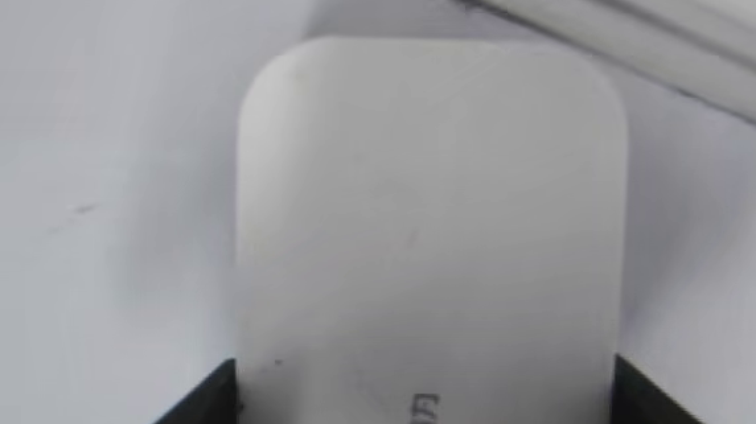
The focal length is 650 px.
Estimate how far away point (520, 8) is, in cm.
15.5
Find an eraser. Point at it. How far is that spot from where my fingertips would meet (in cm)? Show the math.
Where the fingertips would meet: at (419, 399), depth ≈ 12.1 cm
Eraser: at (430, 303), depth ≈ 10.3 cm
Ahead = object depth − fingertip depth = 10.3 − 12.1 = -1.8 cm
Right of the fingertips ≈ 0.2 cm
Down from the fingertips ≈ -1.9 cm
Total distance = √(ahead² + right² + down²) = √((-1.8)² + 0.2² + (-1.9)²) = 2.6 cm
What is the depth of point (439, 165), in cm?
10.1
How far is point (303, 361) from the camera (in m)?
0.104
